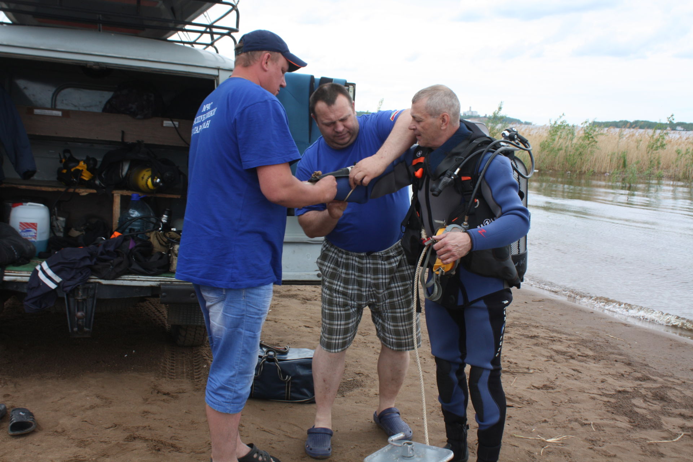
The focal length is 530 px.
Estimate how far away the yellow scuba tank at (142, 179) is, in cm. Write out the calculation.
Edge pixels: (128, 179), (161, 179)
Real size ≈ 30.5 cm
Size in pixels = 161 - 128 = 33 px
Depth = focal length · real size / size in pixels = 530 · 30.5 / 33 = 489.8 cm
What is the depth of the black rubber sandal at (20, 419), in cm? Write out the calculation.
Edge pixels: (9, 423), (36, 423)
Real size ≈ 15.0 cm
Size in pixels = 36 - 9 = 27 px
Depth = focal length · real size / size in pixels = 530 · 15.0 / 27 = 294.4 cm
